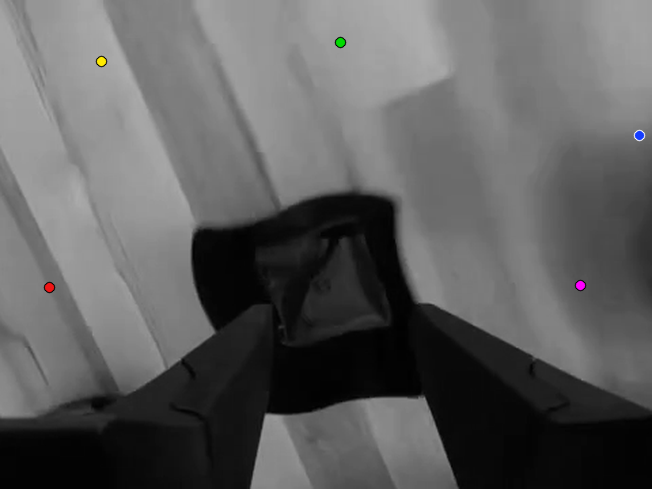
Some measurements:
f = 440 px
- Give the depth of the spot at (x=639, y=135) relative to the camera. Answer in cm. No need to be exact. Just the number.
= 18
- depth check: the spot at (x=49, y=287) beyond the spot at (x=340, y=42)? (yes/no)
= yes
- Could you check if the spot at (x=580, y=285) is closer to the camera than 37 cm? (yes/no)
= yes
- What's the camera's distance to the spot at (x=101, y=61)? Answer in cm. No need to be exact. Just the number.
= 21
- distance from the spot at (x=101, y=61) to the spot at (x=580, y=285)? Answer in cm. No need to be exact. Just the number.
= 24
